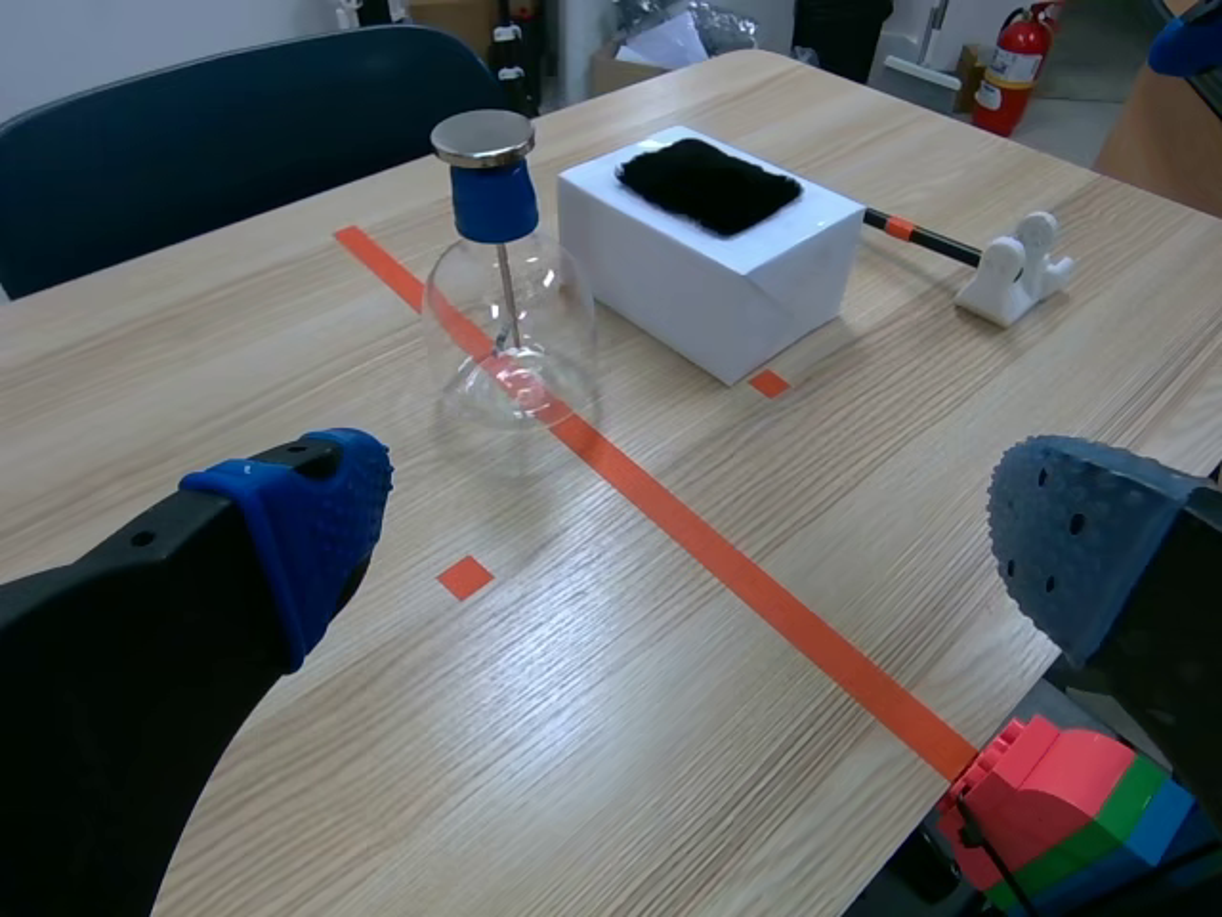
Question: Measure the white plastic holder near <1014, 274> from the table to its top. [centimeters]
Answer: 5.8 centimeters

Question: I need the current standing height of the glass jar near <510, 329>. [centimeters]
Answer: 15.5 centimeters

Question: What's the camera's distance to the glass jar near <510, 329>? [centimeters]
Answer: 37.2 centimeters

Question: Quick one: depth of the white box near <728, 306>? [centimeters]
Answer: 41.4 centimeters

